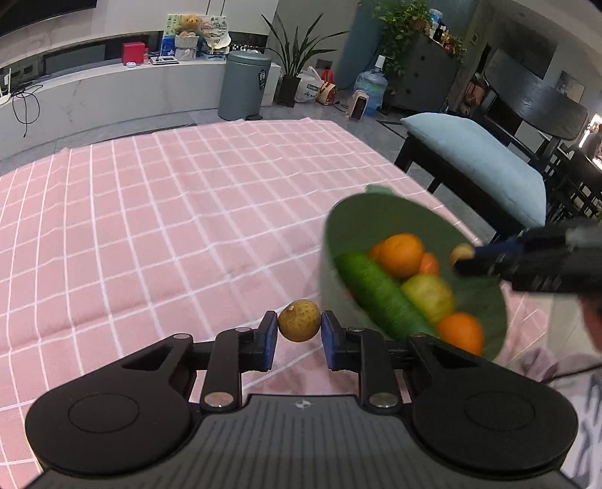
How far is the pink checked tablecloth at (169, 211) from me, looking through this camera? 28.9 cm.
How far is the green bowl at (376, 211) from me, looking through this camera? 28.1 cm.
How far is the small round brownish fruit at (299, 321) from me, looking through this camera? 15.6 cm.
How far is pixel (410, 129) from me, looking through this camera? 63.2 cm.
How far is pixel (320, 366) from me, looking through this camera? 21.6 cm.
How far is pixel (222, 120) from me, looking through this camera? 141.1 cm.
